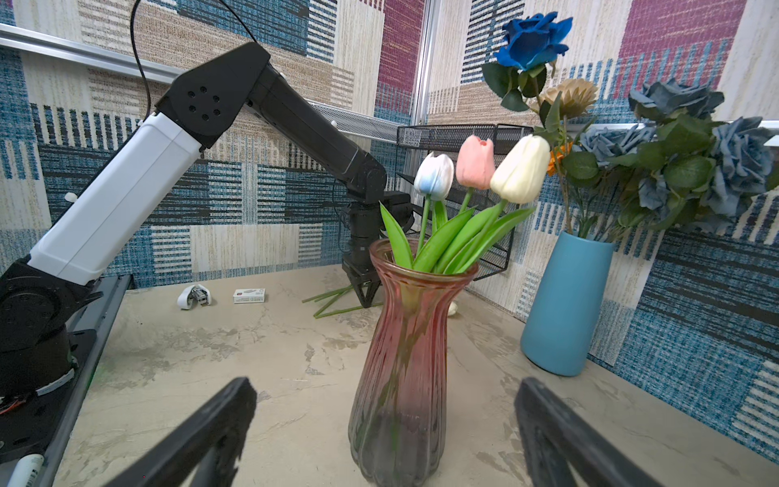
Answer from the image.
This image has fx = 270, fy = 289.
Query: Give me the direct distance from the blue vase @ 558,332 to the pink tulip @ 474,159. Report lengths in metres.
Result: About 0.346 metres, straight-line.
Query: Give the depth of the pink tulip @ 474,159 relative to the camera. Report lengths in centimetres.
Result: About 24.5 centimetres from the camera.
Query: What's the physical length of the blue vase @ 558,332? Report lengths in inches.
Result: Around 8.3 inches long.
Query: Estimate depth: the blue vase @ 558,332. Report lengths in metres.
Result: I'd estimate 0.440 metres.
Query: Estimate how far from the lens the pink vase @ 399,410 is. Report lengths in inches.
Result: 9.9 inches from the camera.
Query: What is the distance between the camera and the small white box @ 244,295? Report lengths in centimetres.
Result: It's roughly 55.9 centimetres from the lens.
